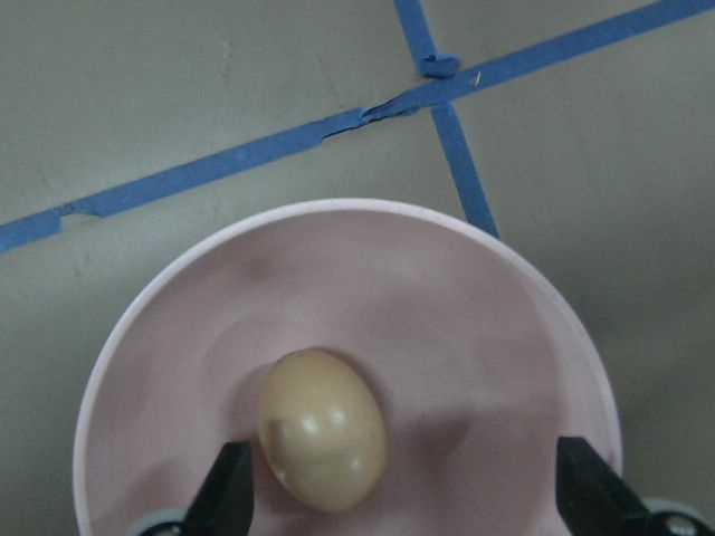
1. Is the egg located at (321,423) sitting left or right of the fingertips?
Left
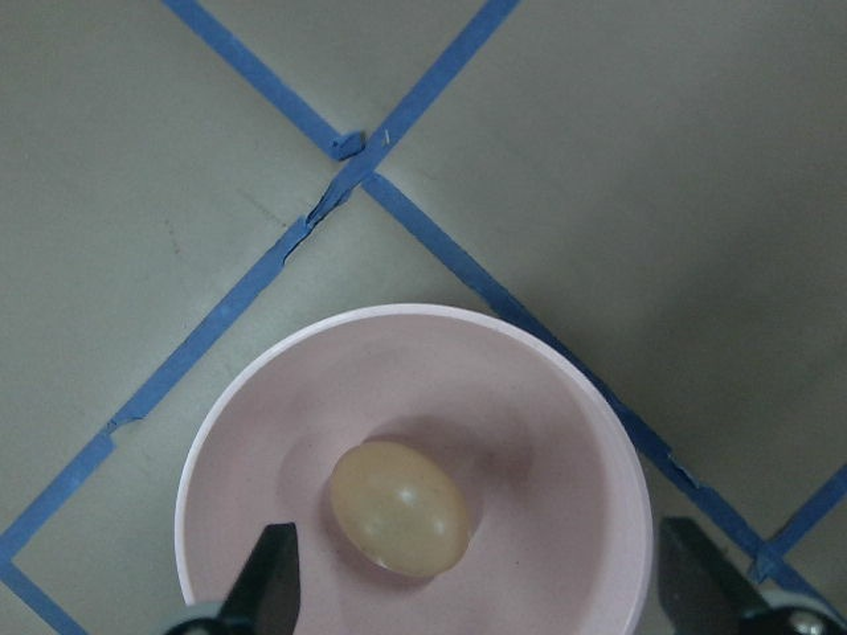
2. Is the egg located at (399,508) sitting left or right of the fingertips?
Left
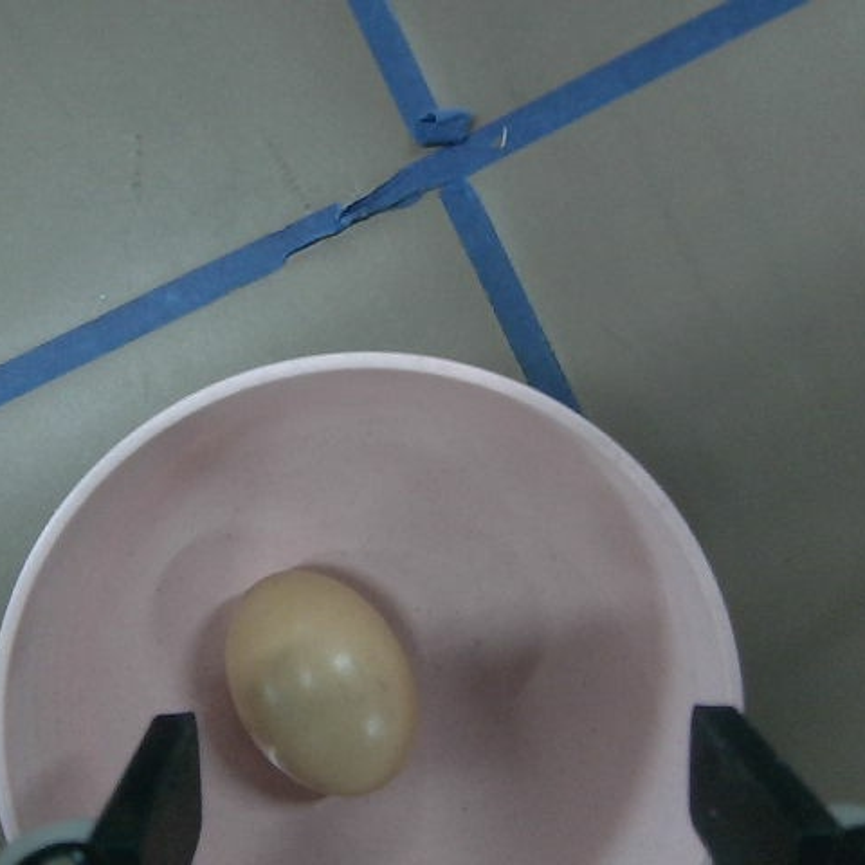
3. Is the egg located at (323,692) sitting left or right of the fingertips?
Left
